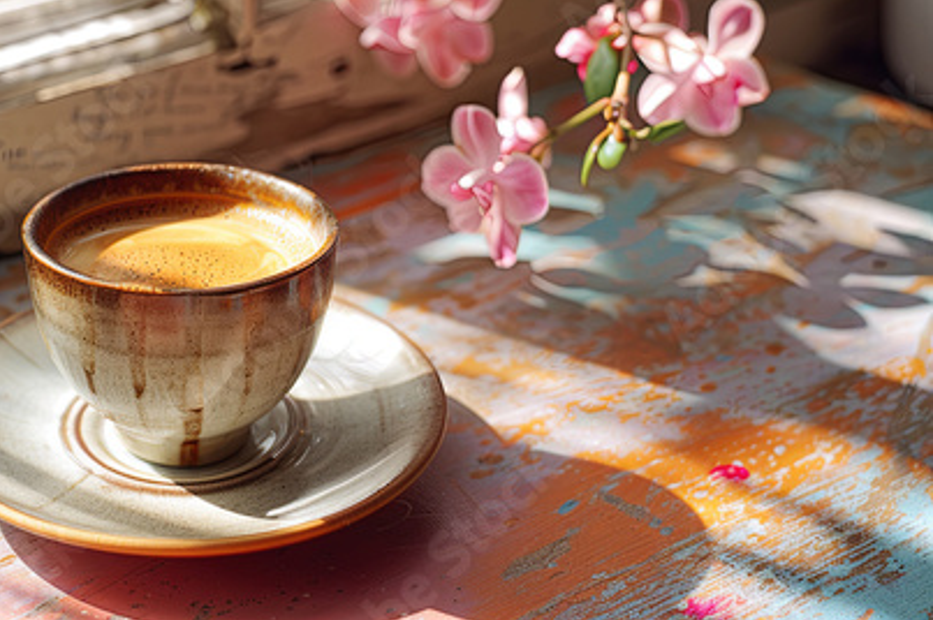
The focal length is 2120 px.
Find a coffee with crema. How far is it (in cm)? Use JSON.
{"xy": [181, 241], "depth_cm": 59.7}
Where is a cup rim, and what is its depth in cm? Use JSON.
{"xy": [174, 292], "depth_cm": 53.8}
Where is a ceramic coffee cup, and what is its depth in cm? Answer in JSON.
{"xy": [188, 320], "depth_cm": 54.4}
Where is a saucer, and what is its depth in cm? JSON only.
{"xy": [207, 505], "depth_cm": 56.8}
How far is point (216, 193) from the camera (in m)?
0.614
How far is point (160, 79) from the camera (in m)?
0.747
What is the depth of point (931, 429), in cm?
63.3
